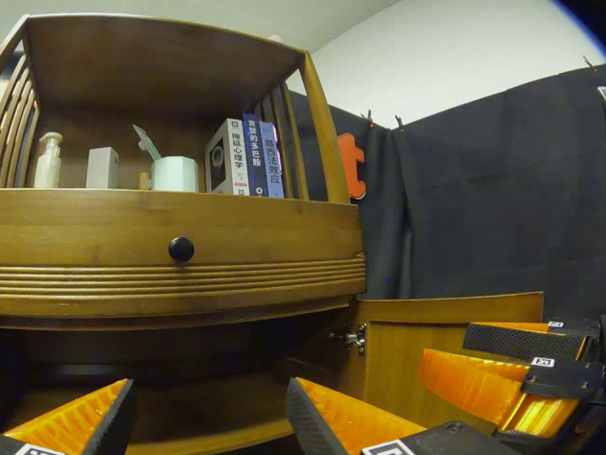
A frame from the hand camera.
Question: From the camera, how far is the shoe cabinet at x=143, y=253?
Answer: 24.9 cm.

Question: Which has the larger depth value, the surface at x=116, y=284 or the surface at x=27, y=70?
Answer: The surface at x=27, y=70.

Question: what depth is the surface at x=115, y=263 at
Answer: 23.1 cm.

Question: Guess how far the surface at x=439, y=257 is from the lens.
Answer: 108.0 cm.

